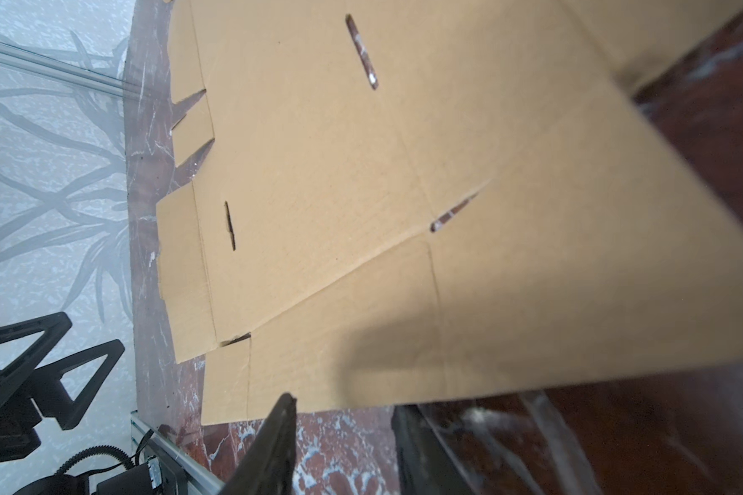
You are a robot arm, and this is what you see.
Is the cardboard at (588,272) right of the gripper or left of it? Right.
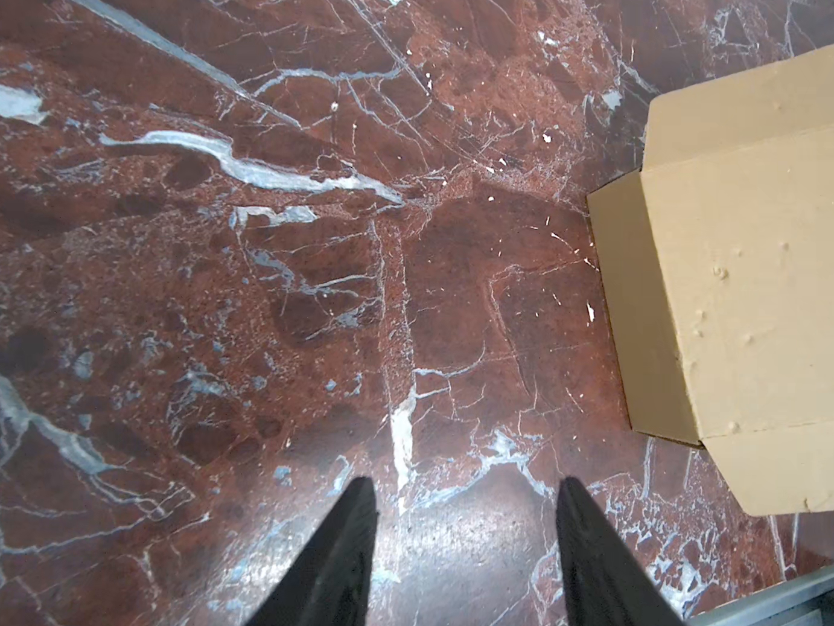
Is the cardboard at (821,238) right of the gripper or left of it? Right.
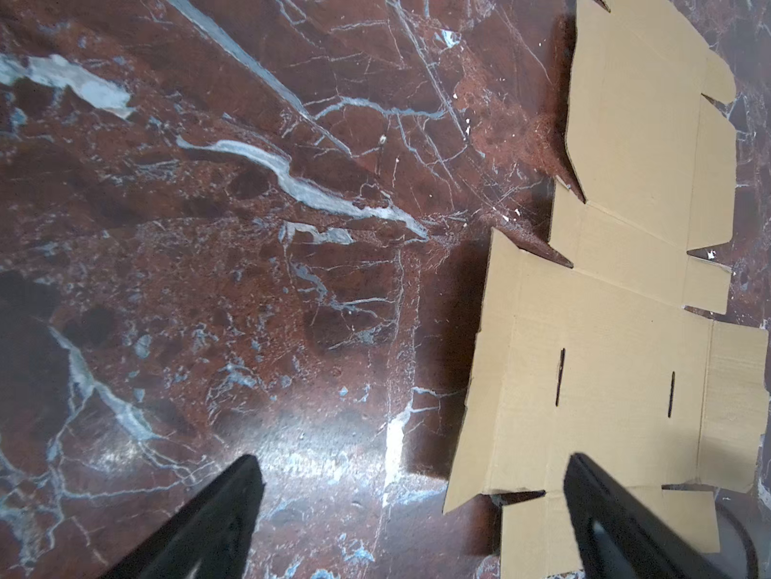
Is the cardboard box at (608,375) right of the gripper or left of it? Right.
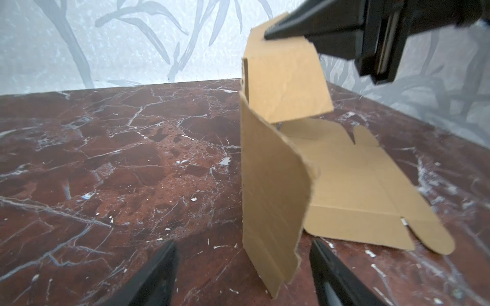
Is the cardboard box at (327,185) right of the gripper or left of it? Right.
